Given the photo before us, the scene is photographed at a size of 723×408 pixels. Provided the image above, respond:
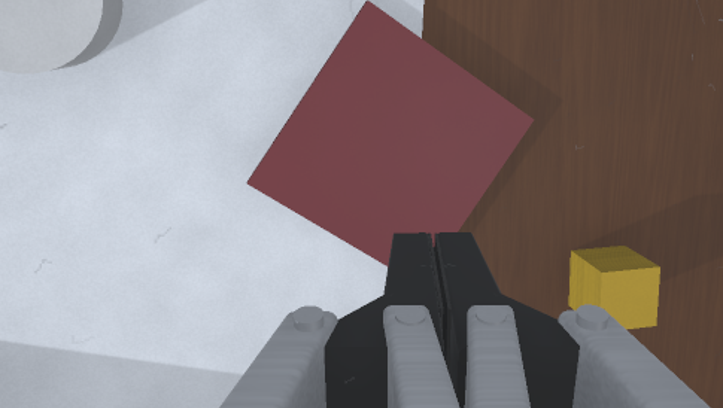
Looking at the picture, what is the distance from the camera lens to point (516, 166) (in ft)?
0.703

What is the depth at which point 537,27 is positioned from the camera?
7.94 inches

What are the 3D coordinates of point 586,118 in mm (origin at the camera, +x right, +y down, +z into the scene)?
(80, -31, 213)

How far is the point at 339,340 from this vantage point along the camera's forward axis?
93mm

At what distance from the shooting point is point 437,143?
201 mm

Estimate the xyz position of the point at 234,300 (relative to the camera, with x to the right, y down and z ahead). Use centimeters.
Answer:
(-4.1, 3.1, 20.9)

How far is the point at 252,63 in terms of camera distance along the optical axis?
0.620ft

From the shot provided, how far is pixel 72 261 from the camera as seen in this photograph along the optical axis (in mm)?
198

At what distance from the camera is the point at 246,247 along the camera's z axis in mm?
205

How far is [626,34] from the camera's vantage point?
20.7 cm
